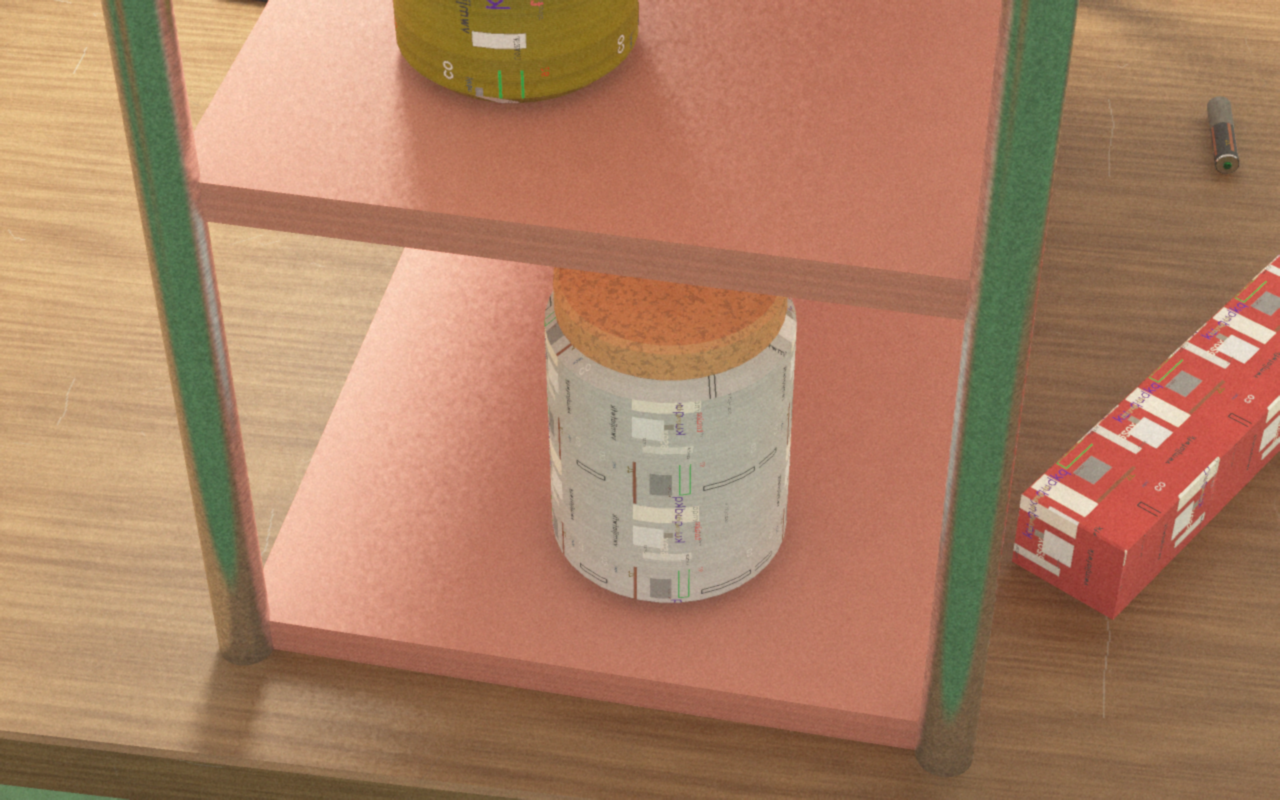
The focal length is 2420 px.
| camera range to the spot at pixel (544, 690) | 842 millimetres |
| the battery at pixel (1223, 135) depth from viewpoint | 1061 millimetres |
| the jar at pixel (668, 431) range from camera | 789 millimetres |
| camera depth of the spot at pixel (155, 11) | 670 millimetres |
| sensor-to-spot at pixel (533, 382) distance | 938 millimetres |
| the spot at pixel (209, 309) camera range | 745 millimetres |
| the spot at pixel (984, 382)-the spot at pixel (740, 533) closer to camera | the spot at pixel (984, 382) |
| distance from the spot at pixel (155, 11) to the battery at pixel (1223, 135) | 551 millimetres |
